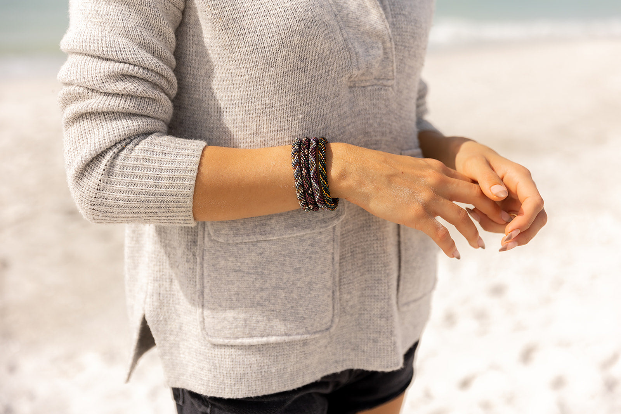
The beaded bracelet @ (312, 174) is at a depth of 23.3 inches.
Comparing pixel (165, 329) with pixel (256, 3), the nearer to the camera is pixel (256, 3).
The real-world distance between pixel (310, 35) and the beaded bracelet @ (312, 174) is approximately 5.2 inches.
